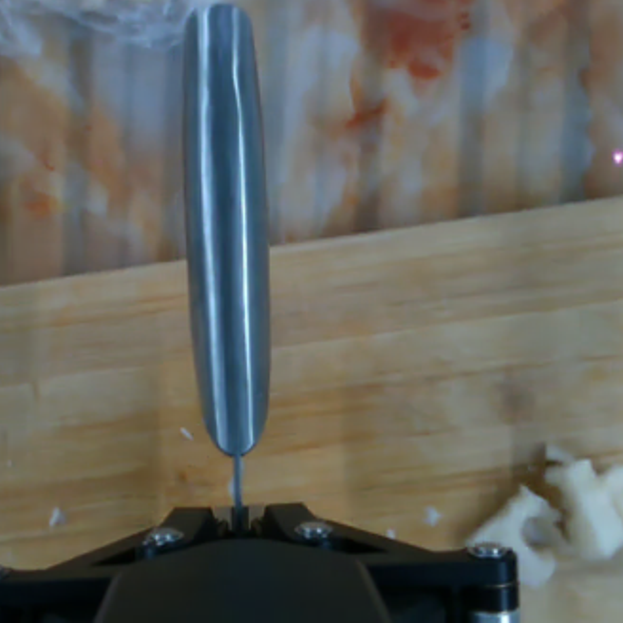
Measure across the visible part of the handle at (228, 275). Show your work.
Real span ~ 8.6 cm
Endpoints: (220, 4), (234, 454)
Apparent span = sqrt((234 - 220)**2 + (454 - 4)**2) = 450 px
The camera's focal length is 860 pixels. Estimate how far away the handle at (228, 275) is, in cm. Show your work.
Distance = focal length * real span / apparent span = 860 * 8.6 / 450 = 16.4 cm
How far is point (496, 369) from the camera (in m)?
0.327
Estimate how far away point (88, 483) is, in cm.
33.6
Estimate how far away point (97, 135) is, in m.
0.357
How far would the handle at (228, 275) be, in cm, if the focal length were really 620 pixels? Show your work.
Distance = focal length * real span / apparent span = 620 * 8.6 / 450 = 11.8 cm
